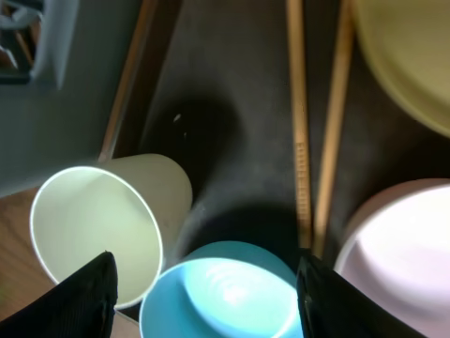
how far left-right is the cup at pixel <111, 207> relative to the hand
Measure in inches. Digits only. Count right as positive.
-2.4
1.7 inches forward along the gripper axis — would that still leave it short of the cup at pixel <111, 207>? True or false?
True.
